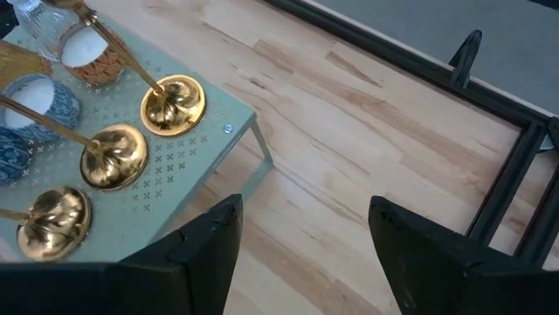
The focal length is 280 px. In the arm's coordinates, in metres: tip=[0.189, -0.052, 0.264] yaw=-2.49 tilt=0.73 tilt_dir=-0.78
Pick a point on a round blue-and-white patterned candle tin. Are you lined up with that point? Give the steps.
Round blue-and-white patterned candle tin: at (14, 153)
Where the gripper would land if lowered vertically: (313, 249)
Error right in the picture: about -0.272 m
Error up in the picture: about 0.074 m
Picture right, in the arm's axes = (cos(yaw), sin(yaw)) = (cos(-2.49), sin(-2.49)) = (-0.795, -0.606)
Picture up, in the arm's axes = (-sin(yaw), cos(yaw)) = (0.606, -0.795)
Move = error right * picture right + error up * picture up = -0.272 * (-0.795, -0.606) + 0.074 * (0.606, -0.795) = (0.261, 0.106) m
Target = tip + move = (0.189, -0.052) + (0.261, 0.106) = (0.450, 0.054) m
Length of the move = sqrt(0.261^2 + 0.106^2) = 0.282 m
Lined up (within 0.02 m)? 0.282 >= 0.02, so no
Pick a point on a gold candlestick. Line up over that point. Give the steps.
Gold candlestick: at (173, 101)
Where the gripper would land if lowered vertically: (313, 249)
Error right in the picture: about -0.130 m
Error up in the picture: about 0.127 m
Picture right, in the arm's axes = (cos(yaw), sin(yaw)) = (cos(-2.49), sin(-2.49)) = (-0.795, -0.606)
Picture up, in the arm's axes = (-sin(yaw), cos(yaw)) = (0.606, -0.795)
Move = error right * picture right + error up * picture up = -0.130 * (-0.795, -0.606) + 0.127 * (0.606, -0.795) = (0.180, -0.022) m
Target = tip + move = (0.189, -0.052) + (0.180, -0.022) = (0.369, -0.074) m
Length of the move = sqrt(0.180^2 + (-0.022)^2) = 0.181 m
Already lined up (within 0.02 m)? 0.181 >= 0.02, so no
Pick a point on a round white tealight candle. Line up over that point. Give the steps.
Round white tealight candle: at (84, 47)
Where the gripper would land if lowered vertically: (313, 249)
Error right in the picture: about -0.220 m
Error up in the picture: about 0.180 m
Picture right, in the arm's axes = (cos(yaw), sin(yaw)) = (cos(-2.49), sin(-2.49)) = (-0.795, -0.606)
Picture up, in the arm's axes = (-sin(yaw), cos(yaw)) = (0.606, -0.795)
Move = error right * picture right + error up * picture up = -0.220 * (-0.795, -0.606) + 0.180 * (0.606, -0.795) = (0.284, -0.010) m
Target = tip + move = (0.189, -0.052) + (0.284, -0.010) = (0.473, -0.062) m
Length of the move = sqrt(0.284^2 + (-0.010)^2) = 0.284 m
Already lined up (within 0.02 m)? 0.284 >= 0.02, so no
